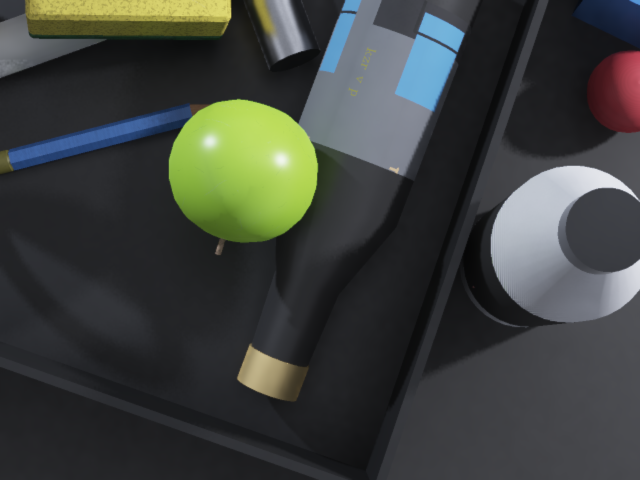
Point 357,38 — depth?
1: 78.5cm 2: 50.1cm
2
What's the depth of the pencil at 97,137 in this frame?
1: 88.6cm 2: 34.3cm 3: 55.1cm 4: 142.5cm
3
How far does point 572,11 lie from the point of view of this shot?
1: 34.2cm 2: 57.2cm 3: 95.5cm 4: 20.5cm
2
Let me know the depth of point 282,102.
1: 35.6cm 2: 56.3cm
2
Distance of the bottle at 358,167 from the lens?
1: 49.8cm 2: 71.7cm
1
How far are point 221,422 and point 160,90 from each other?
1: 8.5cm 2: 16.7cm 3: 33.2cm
2
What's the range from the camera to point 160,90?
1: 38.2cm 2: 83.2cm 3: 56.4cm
3
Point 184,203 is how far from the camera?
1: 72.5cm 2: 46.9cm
2
